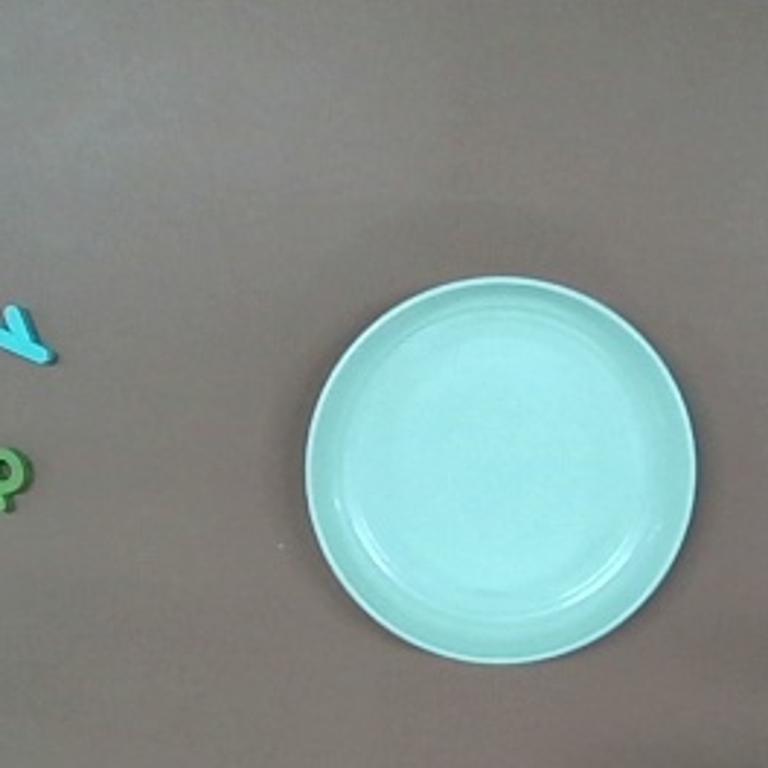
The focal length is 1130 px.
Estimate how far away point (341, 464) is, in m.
0.585
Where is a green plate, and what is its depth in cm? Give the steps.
Position in the image: (498, 469)
Edges: (306, 471), (696, 471)
Size in pixels = 696 − 306 = 390 px
Real size ≈ 19.9 cm
Depth = focal length × real size / size in pixels = 1130 × 19.9 / 390 = 57.7 cm
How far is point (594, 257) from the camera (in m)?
0.574
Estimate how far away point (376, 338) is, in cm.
56.4
